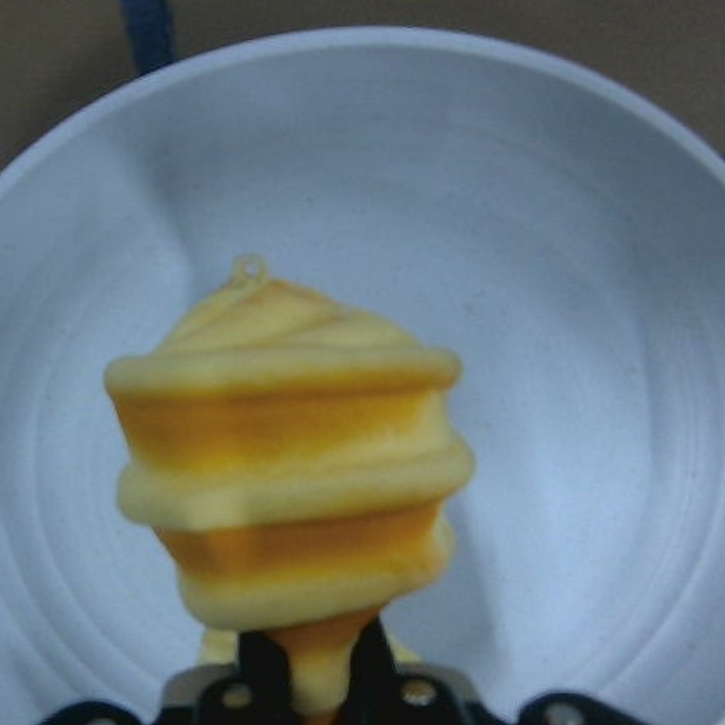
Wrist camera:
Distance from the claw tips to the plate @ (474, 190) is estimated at 4 inches.
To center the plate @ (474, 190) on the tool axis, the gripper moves 1 inch to the right and 4 inches up.
